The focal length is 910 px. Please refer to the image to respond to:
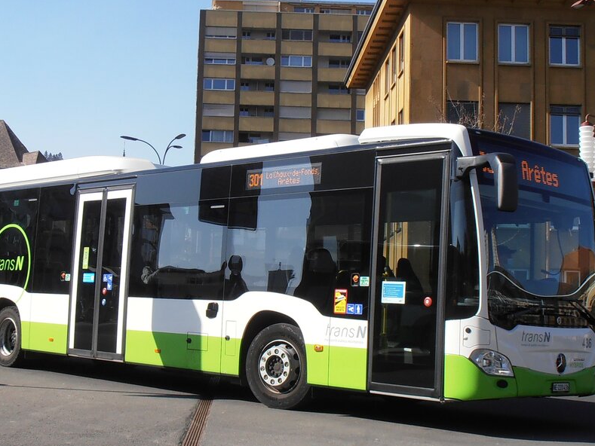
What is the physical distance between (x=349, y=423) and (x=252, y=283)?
2.14 m

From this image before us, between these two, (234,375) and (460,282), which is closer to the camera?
(460,282)

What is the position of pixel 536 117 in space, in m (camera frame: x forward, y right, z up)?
(37.41, 9.66, 4.26)

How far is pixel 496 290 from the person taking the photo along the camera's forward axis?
8.96 meters

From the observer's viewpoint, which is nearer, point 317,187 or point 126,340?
point 317,187

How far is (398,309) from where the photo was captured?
30.9 ft

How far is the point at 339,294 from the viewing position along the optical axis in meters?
9.99

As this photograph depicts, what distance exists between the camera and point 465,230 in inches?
357

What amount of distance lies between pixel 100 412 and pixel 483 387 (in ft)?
13.0

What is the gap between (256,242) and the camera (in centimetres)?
1098

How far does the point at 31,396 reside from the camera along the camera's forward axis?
34.9 ft

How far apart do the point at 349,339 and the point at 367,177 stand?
1773 mm

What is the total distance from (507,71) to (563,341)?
29743 mm

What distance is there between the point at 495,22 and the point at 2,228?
27.4 m

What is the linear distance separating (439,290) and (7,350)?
8510 mm

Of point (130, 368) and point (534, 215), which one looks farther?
point (130, 368)

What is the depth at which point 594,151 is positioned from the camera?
862 inches

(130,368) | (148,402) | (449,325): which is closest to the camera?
(449,325)

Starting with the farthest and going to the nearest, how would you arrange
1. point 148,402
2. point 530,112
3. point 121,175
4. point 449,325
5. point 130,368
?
point 530,112, point 130,368, point 121,175, point 148,402, point 449,325

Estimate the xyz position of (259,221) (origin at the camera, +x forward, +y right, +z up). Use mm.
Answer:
(11053, -466, 14)

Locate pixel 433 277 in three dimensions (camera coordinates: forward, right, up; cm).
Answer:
(915, 135, -54)

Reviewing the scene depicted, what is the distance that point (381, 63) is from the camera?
148ft

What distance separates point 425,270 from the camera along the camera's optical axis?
9.25m
